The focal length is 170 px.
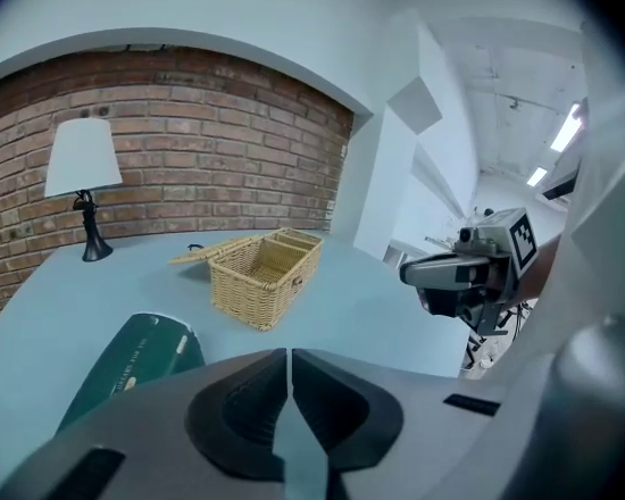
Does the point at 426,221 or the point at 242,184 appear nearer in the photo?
the point at 242,184

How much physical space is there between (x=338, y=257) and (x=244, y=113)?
0.654 metres

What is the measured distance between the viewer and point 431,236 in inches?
104.21

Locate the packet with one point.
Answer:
(131, 361)

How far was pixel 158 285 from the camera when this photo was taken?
0.869ft

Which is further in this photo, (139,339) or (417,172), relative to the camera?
(417,172)

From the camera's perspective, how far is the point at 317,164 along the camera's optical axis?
82.4 cm

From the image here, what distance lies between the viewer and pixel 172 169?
1.480 ft

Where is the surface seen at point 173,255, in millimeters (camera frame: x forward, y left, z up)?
(386, 383, -7)

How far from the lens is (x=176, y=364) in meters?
0.098

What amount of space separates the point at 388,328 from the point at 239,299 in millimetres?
293

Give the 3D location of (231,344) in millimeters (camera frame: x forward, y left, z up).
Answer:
(207, 115, -136)

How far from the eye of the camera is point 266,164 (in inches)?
26.24

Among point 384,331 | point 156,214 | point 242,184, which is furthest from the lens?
point 242,184

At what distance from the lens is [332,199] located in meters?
0.972

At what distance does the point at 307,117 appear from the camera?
0.693 meters

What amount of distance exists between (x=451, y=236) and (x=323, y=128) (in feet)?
11.968

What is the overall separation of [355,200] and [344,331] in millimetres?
753
